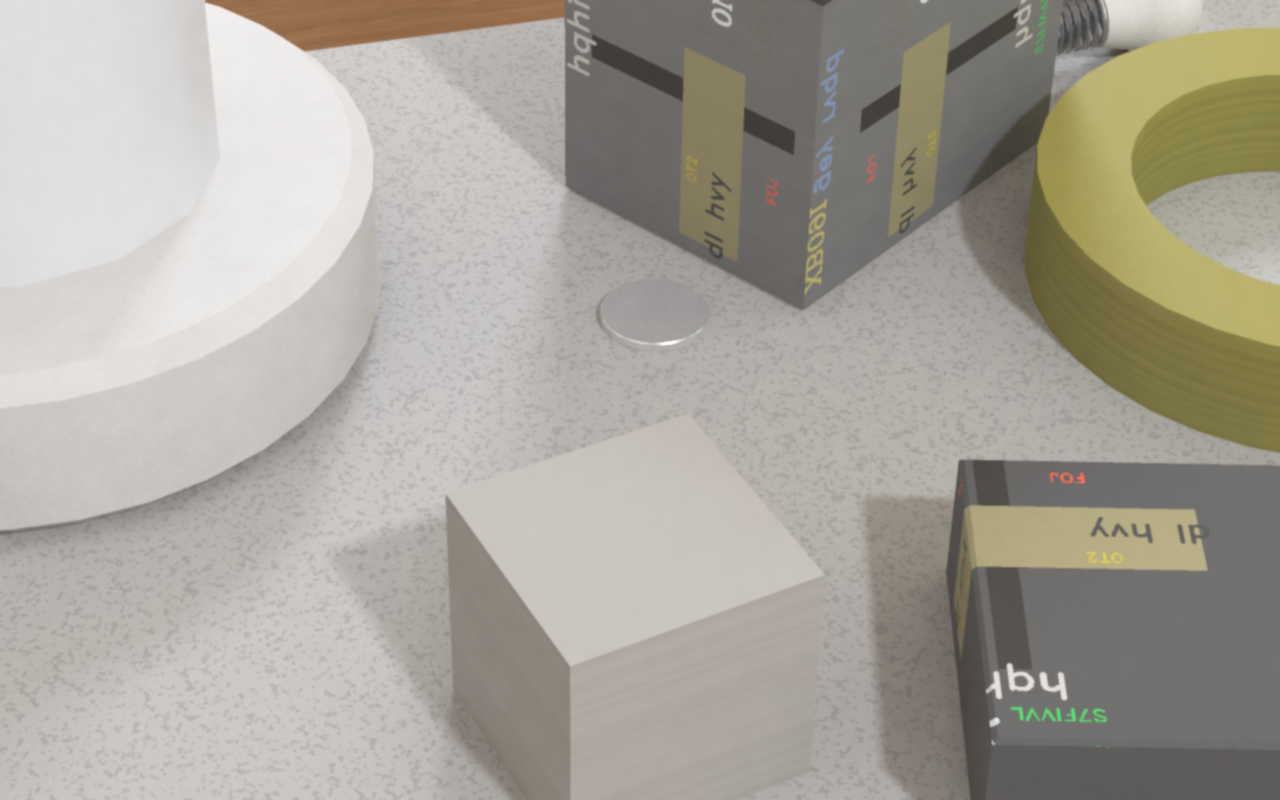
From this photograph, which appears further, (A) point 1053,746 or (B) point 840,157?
(B) point 840,157

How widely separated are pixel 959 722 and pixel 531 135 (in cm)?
18.8

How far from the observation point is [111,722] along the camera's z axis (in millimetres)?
455

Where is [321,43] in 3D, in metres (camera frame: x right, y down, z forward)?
(-0.220, -0.247, 1.926)

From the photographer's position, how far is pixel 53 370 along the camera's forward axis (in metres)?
0.47

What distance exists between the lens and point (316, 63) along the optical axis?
1.807ft

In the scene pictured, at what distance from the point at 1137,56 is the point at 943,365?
8.9cm

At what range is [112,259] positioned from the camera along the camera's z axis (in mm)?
495

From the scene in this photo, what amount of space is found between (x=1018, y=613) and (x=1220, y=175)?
0.579 feet

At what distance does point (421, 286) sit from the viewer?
549 millimetres

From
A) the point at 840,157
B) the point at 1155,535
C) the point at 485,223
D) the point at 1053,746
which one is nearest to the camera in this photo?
the point at 1053,746

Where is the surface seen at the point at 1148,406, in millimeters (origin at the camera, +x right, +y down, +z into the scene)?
(95, 1, 522)

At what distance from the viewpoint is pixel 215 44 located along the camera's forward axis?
0.55 metres

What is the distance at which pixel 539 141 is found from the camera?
1.933 ft

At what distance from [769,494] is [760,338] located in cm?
4.6

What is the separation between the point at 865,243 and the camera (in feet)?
1.81

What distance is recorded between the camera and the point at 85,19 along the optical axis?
464 millimetres

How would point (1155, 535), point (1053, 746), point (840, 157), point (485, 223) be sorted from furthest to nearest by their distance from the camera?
point (485, 223) > point (840, 157) > point (1155, 535) > point (1053, 746)

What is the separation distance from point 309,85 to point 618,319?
75 mm

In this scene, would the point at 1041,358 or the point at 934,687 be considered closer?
the point at 934,687

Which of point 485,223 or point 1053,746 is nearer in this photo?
point 1053,746

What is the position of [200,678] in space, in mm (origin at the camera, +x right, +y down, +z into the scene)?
(-73, 46, 463)

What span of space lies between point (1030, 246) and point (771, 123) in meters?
0.06
